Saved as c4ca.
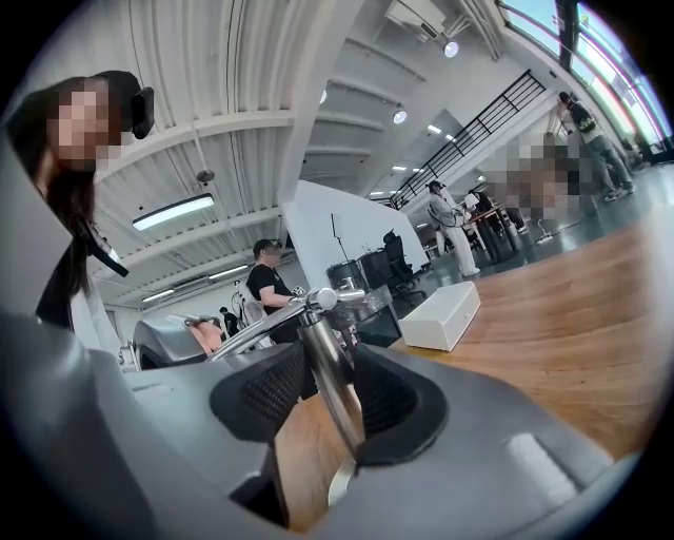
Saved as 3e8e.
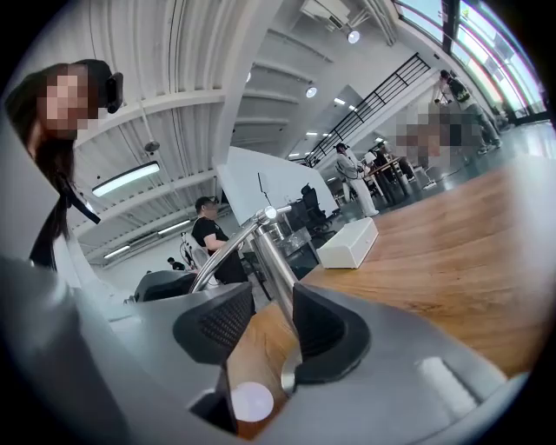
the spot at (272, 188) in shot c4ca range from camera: 249 centimetres
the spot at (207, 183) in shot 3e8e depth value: 339 centimetres
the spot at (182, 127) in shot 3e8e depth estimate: 148 centimetres
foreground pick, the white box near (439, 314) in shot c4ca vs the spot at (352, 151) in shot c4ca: the white box near (439, 314) in shot c4ca
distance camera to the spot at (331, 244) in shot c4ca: 307 centimetres
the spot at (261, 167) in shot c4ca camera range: 197 centimetres
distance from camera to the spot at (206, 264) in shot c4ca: 370 centimetres
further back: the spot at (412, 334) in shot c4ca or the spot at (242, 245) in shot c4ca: the spot at (242, 245) in shot c4ca
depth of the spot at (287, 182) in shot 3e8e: 387 centimetres
